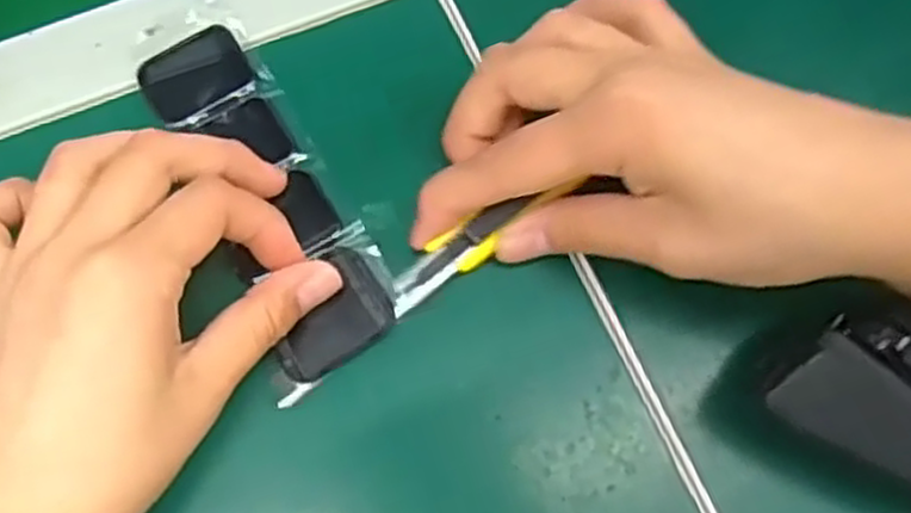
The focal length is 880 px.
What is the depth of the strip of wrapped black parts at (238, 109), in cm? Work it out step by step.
Endpoints: (198, 31), (345, 363)
Physical span ≈ 12.7 cm
Span in pixels = sqrt((345 - 198)^2 + (363 - 31)^2) = 363 px
Distance from the camera = focal length * physical span / span in pixels = 880 * 12.7 / 363 = 30.8 cm
